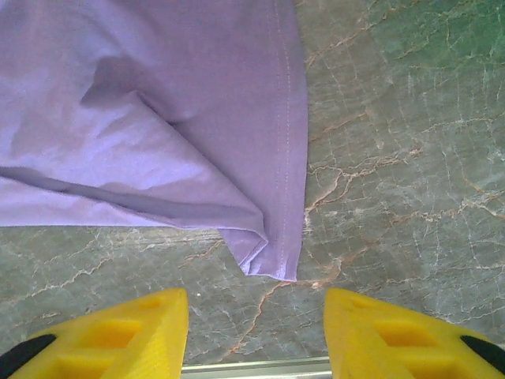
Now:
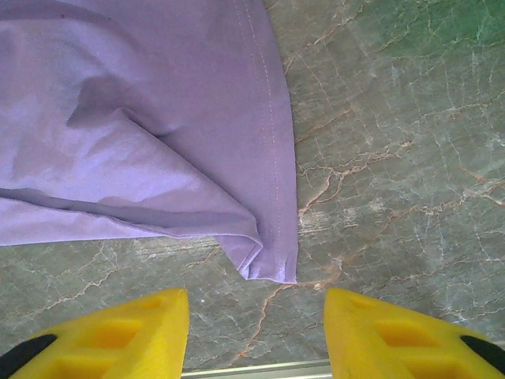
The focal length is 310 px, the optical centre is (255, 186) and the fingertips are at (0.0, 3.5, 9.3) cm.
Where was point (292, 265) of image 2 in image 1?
[293, 263]
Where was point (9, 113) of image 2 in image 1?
[15, 85]
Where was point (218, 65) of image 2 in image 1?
[240, 57]
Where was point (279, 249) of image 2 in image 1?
[283, 246]
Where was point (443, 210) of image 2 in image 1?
[442, 217]
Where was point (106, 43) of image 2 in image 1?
[126, 22]
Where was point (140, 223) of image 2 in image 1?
[144, 212]
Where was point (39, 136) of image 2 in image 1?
[46, 113]
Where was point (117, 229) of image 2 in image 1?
[117, 216]
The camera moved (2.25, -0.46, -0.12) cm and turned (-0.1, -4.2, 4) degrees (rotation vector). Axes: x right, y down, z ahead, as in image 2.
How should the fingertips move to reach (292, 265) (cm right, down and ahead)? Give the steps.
In image 1: (293, 263)
Lens distortion: small
With the camera's turn undone = (293, 263) rotated by (0.1, 4.2, -4) degrees = (322, 260)
Shift in x = 322 - 292 = 30 px
Pixels from centre = 322 - 255 = 67 px
Depth = (focal length * move right - pixels from centre * move ahead) / shift = (310 * 2.25 - 67 * (-0.12)) / 30 = (697.5 - (-8.04)) / 30 = 705.54 / 30 = 23.5 cm
Right of the camera = (x - centre x) * depth / focal length = (292 - 255) * 23.5 / 310 = 2.8 cm
Down from the camera = (y - centre y) * depth / focal length = (265 - 186) * 23.5 / 310 = 6.0 cm
Offset = (right, down, depth) - fingertips = (2.8, 6.0, 23.5) - (0.0, 3.5, 9.3) = (2.8, 2.5, 14.2) cm
Between the fingers? no
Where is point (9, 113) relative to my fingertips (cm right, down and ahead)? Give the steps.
In image 1: (15, 85)
Lens distortion: small
With the camera's turn undone = (15, 85) rotated by (0.1, 4.2, -4) degrees = (43, 105)
Shift in x = 43 - 9 = 34 px
Pixels from centre = 43 - 255 = -212 px
Depth = (focal length * move right - pixels from centre * move ahead) / shift = (310 * 2.25 - (-212) * (-0.12)) / 34 = (697.5 - 25.44) / 34 = 672.06 / 34 = 19.8 cm
Right of the camera: about -15.9 cm
Down from the camera: about -4.8 cm
Offset = (right, down, depth) - fingertips = (-15.9, -4.8, 19.8) - (0.0, 3.5, 9.3) = (-15.9, -8.3, 10.5) cm
Between the fingers? no
